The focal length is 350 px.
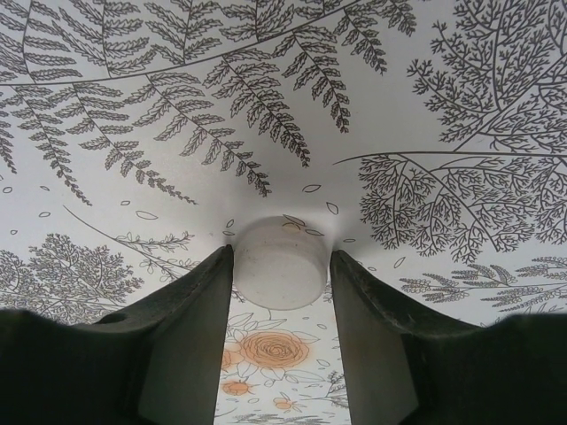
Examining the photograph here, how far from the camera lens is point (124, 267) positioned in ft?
0.531

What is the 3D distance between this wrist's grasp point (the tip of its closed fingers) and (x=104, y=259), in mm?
82

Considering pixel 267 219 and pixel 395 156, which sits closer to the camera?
pixel 395 156

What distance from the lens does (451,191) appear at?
4.96 inches

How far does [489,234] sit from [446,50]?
0.251ft

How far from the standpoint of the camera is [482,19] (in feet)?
0.302

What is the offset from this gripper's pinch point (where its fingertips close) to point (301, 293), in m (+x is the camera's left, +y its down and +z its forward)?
(-0.009, 0.016, 0.000)

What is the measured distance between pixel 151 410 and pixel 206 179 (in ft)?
0.262

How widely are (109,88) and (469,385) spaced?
119mm

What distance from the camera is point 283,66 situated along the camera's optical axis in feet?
0.336

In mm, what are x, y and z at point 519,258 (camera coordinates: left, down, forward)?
(-98, 20, 145)

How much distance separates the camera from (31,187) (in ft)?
0.444

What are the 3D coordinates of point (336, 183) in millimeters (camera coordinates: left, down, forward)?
(-18, -10, 127)

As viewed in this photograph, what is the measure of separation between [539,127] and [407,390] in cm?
9.6

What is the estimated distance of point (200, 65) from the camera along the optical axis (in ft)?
0.340

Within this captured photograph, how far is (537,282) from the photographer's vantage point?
0.501 ft

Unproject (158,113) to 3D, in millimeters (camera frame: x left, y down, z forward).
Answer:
(42, -32, 113)

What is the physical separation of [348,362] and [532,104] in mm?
97

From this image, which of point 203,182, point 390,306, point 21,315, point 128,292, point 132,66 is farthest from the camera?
point 128,292

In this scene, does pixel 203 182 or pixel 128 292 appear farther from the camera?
pixel 128 292

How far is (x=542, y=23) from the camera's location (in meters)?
0.092

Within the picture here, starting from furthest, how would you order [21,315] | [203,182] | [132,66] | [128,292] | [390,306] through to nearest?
[128,292], [203,182], [132,66], [390,306], [21,315]

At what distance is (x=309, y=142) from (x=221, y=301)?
6.3cm

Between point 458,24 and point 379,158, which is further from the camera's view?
point 379,158

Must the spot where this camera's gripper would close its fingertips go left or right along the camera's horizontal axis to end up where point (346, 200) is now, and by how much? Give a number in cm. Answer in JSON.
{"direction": "right", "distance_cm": 2.5}

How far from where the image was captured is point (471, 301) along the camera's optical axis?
6.42 inches

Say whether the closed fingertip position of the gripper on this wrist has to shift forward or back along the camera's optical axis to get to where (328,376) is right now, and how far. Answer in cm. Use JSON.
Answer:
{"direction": "forward", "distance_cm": 6.5}
